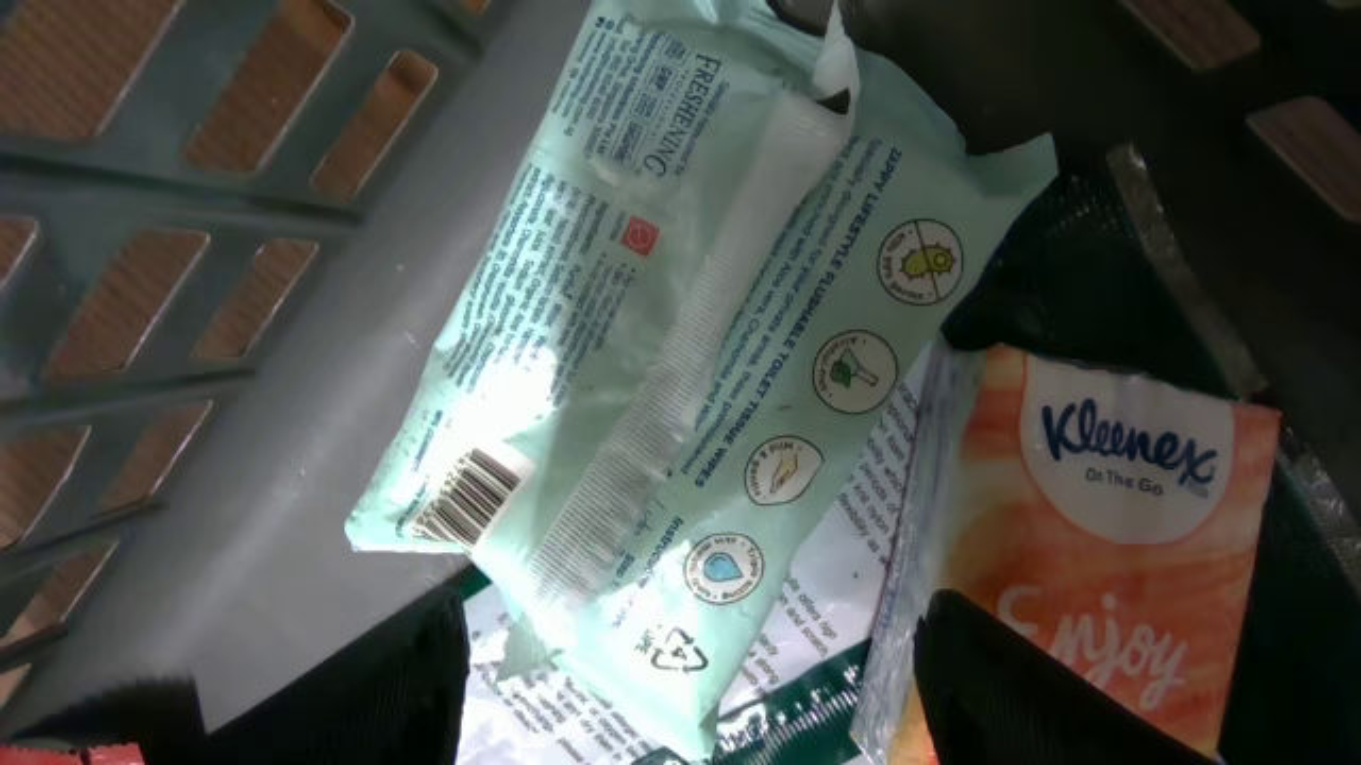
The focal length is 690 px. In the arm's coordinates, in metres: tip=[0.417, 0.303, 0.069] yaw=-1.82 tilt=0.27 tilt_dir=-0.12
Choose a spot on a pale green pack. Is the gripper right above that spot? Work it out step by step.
Pale green pack: at (622, 457)
Spot straight below the gripper: (683, 574)
Gap right in the picture ≈ -0.011 m
Gap up in the picture ≈ 0.017 m
Picture right, in the arm's axes = (cos(yaw), sin(yaw)) = (cos(-1.82), sin(-1.82)) = (-0.247, -0.969)
Picture up, in the arm's axes = (-sin(yaw), cos(yaw)) = (0.969, -0.247)
Move = gap right × picture right + gap up × picture up = -0.011 × (-0.247, -0.969) + 0.017 × (0.969, -0.247) = (0.019, 0.006) m
Target = tip + move = (0.417, 0.303) + (0.019, 0.006) = (0.436, 0.309) m
Distance to move = √(0.019² + 0.006²) = 0.01992 m
Lined up (within 0.02 m)? 0.01992 < 0.02, so yes
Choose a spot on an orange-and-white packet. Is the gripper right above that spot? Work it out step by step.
Orange-and-white packet: at (1089, 481)
Spot straight below the gripper: (683, 574)
Gap right in the picture ≈ 0.062 m
Gap up in the picture ≈ 0.018 m
Picture right, in the arm's axes = (cos(yaw), sin(yaw)) = (cos(-1.82), sin(-1.82)) = (-0.247, -0.969)
Picture up, in the arm's axes = (-sin(yaw), cos(yaw)) = (0.969, -0.247)
Move = gap right × picture right + gap up × picture up = 0.062 × (-0.247, -0.969) + 0.018 × (0.969, -0.247) = (0.002, -0.065) m
Target = tip + move = (0.417, 0.303) + (0.002, -0.065) = (0.419, 0.238) m
Distance to move = √(0.002² + (-0.065)²) = 0.065 m
Lined up (within 0.02 m)? 0.065 ≥ 0.02, so no
